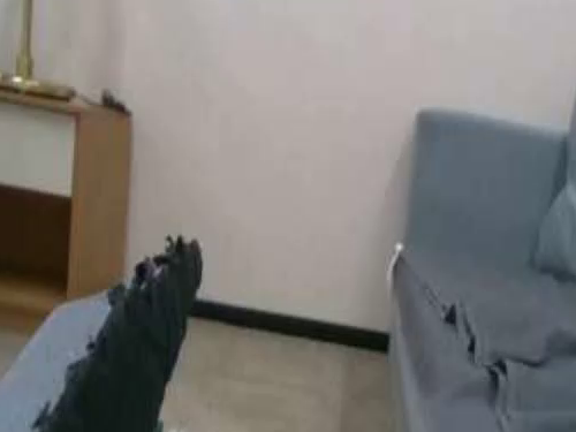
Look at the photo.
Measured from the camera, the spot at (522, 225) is 1.5 meters away.
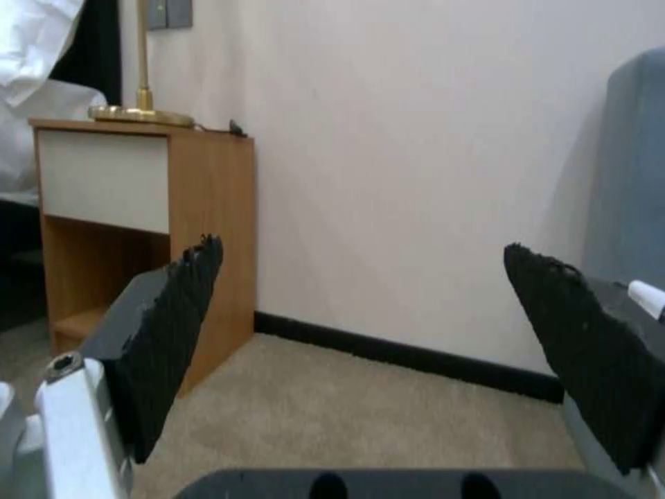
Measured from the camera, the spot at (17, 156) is 0.8 meters away.
